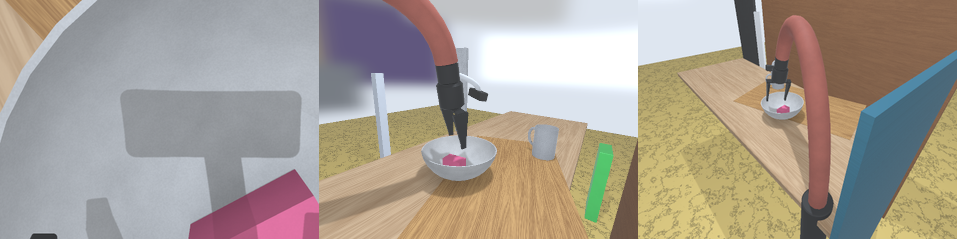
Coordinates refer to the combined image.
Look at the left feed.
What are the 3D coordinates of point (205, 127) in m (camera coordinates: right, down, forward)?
(0.020, 0.004, 0.192)

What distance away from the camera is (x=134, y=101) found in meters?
0.18

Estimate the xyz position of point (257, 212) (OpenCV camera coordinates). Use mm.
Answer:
(38, 36, 167)

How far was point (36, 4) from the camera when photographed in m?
0.20

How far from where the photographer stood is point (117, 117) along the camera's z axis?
17.7cm

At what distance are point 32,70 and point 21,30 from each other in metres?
0.08

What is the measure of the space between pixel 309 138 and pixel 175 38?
0.07m

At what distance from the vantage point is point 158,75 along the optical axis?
175 mm

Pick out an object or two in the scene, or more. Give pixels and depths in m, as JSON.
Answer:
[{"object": "bowl", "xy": [208, 118], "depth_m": 0.191}, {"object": "block", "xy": [263, 231], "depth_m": 0.156}]

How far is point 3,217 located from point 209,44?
0.10 meters

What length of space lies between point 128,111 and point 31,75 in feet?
0.18

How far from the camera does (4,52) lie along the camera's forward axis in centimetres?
20.4

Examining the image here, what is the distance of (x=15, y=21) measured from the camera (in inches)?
7.93

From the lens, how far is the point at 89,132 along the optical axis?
0.17m

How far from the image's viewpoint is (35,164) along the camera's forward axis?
15.7 centimetres
